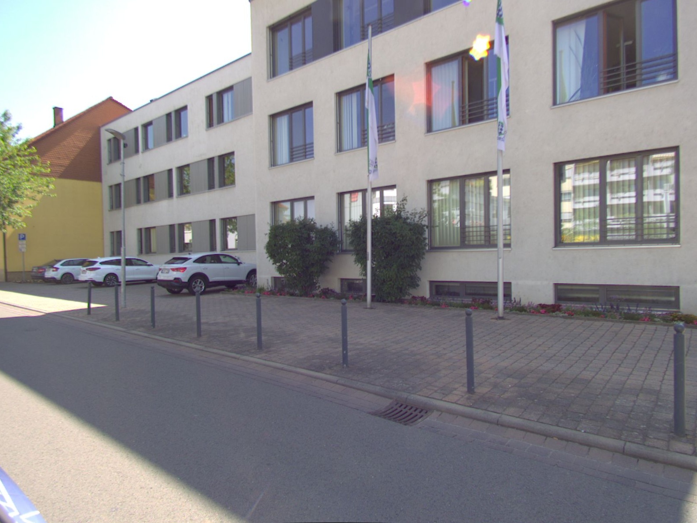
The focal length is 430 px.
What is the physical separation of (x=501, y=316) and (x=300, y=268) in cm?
635

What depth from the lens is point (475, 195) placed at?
39.4ft

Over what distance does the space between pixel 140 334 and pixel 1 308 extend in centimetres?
962

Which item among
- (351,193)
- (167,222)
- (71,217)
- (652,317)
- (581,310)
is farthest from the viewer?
(71,217)

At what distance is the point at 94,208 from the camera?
104 feet

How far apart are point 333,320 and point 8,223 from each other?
23113 millimetres

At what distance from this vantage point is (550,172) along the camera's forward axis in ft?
34.0

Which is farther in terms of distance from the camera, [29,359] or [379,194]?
[379,194]

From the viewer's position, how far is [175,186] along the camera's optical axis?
25608 mm

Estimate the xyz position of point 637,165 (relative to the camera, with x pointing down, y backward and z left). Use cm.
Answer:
(-205, -970, -638)

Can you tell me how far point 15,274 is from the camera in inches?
1104

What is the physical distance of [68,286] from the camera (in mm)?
24493

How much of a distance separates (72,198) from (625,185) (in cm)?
3319

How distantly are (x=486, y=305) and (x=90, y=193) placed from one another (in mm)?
31193

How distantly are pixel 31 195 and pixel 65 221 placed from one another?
8.38 ft

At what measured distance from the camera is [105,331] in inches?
374

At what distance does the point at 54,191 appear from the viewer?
29.7 meters

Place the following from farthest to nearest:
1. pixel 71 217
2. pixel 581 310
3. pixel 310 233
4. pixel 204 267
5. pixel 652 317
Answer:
pixel 71 217, pixel 204 267, pixel 310 233, pixel 581 310, pixel 652 317

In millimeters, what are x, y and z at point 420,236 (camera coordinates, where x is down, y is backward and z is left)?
(-636, -11252, -1850)

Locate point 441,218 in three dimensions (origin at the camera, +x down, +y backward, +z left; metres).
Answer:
(-1.26, -13.05, -2.77)

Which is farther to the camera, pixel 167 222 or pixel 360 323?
pixel 167 222

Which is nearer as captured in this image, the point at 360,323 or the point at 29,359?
the point at 29,359

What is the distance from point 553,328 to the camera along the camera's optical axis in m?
7.87
